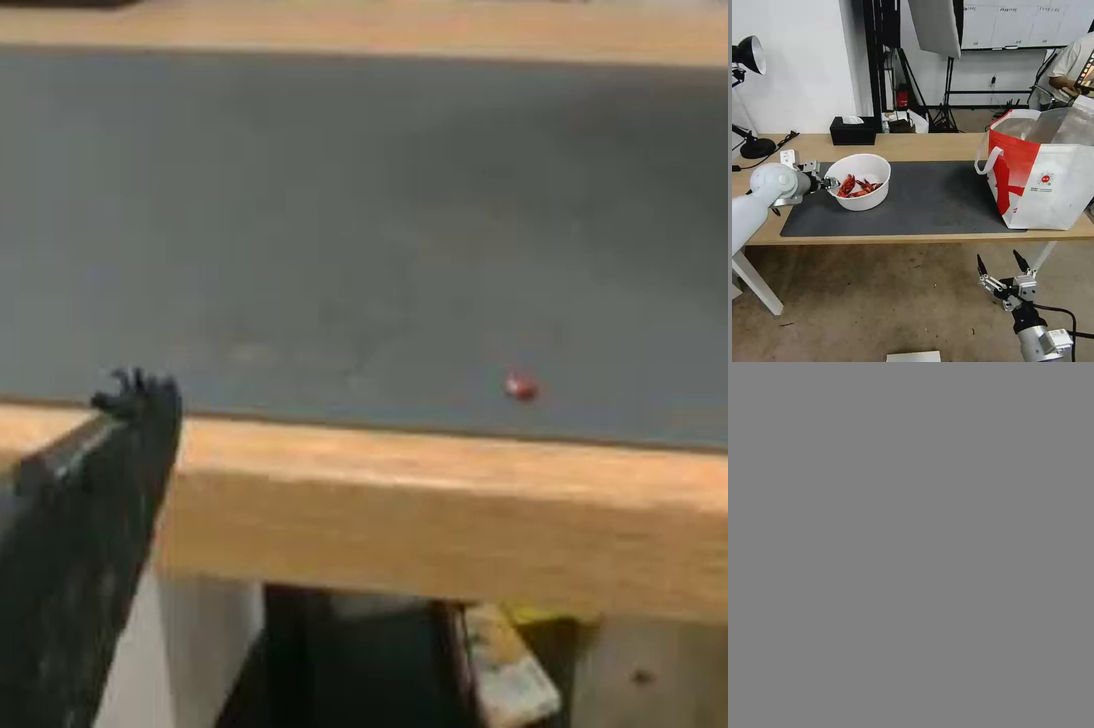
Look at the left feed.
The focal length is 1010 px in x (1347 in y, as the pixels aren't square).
depth from camera for the small red scrap located at (523, 387)

26.5 cm.

What's the distance from my viewpoint to the point at (106, 297)?

32.9 cm.

Guess how far the point at (449, 17) is from the lens.

75.0 cm.

Report the depth value at the point at (708, 667).

143.6 cm.

Quick check: how far is the point at (708, 667) from the small red scrap located at (523, 387)?

130.7 cm.

Which is further off, the point at (671, 553) or the point at (275, 311)?

The point at (275, 311).

camera to the point at (675, 247) distance pls

34.2 cm.

In the actual world, the point at (671, 553) is how far from the point at (675, 247)?

13.4 cm.

